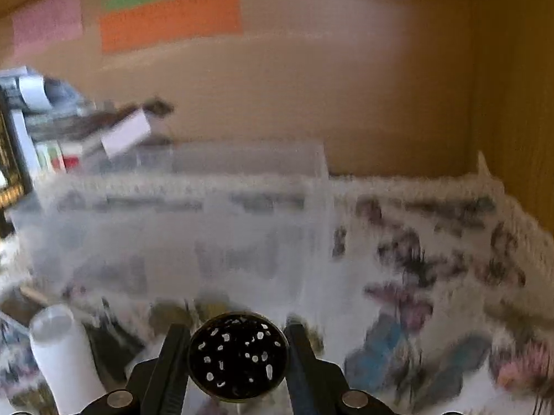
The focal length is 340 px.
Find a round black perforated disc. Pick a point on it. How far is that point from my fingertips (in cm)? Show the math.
Where the fingertips would meet: at (236, 347), depth: about 12.9 cm
Round black perforated disc: at (236, 362), depth: about 10.5 cm
Ahead = object depth - fingertip depth = 10.5 - 12.9 = -2.4 cm
Right of the fingertips: about 0.0 cm
Down from the fingertips: about -0.1 cm
Distance = sqrt(ahead^2 + right^2 + down^2) = sqrt((-2.4)^2 + 0.0^2 + (-0.1)^2) = 2.4 cm
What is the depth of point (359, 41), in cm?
35.2
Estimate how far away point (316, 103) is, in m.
0.410
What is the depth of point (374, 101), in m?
0.391
